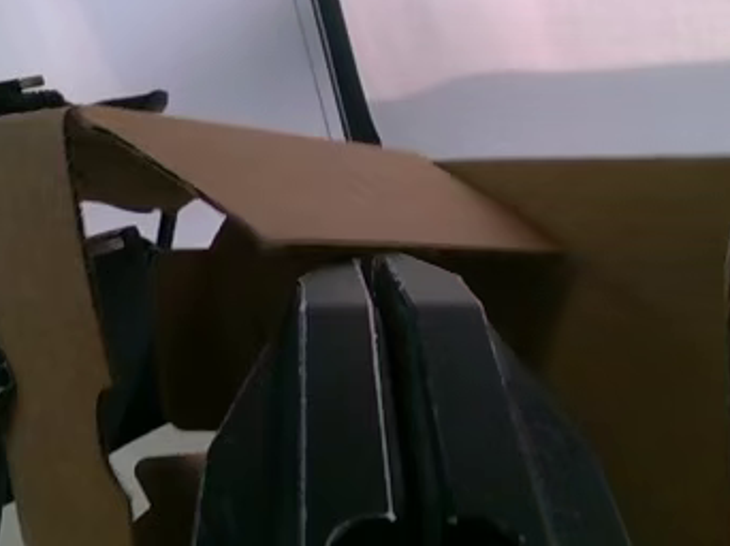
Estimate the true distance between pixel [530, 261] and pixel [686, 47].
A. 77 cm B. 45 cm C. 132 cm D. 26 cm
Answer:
A
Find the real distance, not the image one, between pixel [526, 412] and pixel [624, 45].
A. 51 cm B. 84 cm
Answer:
B
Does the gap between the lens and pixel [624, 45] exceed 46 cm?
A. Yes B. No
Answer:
A
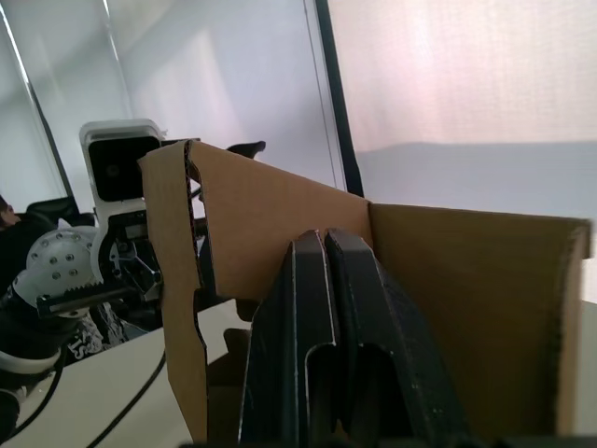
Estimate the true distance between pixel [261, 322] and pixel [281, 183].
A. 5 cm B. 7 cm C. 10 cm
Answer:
A
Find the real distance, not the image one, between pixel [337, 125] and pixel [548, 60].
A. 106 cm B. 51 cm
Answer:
B
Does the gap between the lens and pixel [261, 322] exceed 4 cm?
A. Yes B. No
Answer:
A
